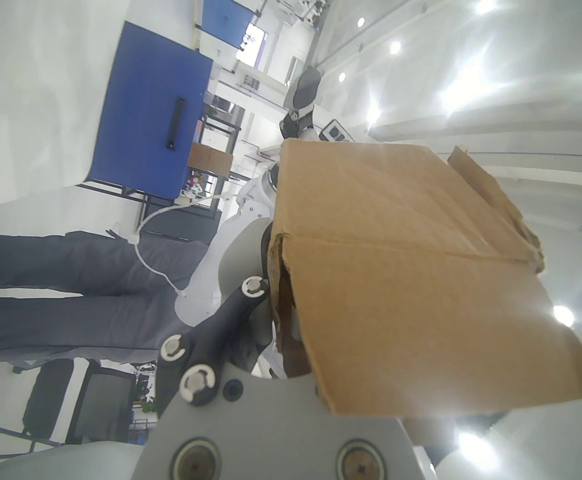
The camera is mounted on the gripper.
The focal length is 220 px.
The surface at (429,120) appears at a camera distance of 4.5 m.
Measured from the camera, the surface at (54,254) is 0.7 m away.
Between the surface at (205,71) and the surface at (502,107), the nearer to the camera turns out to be the surface at (205,71).
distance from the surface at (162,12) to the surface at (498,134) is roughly 5.8 m
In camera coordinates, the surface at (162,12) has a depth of 2.4 m.
